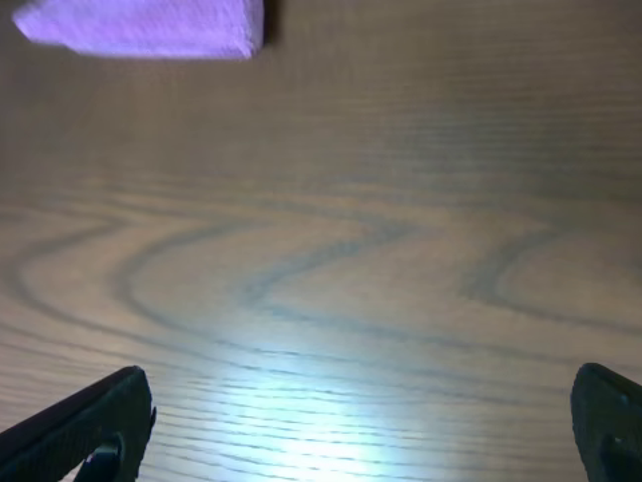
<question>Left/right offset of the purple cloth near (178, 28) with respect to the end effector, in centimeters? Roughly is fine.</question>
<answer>12 centimeters to the left</answer>
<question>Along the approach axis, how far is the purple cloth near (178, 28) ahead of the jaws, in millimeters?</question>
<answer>248 millimeters</answer>
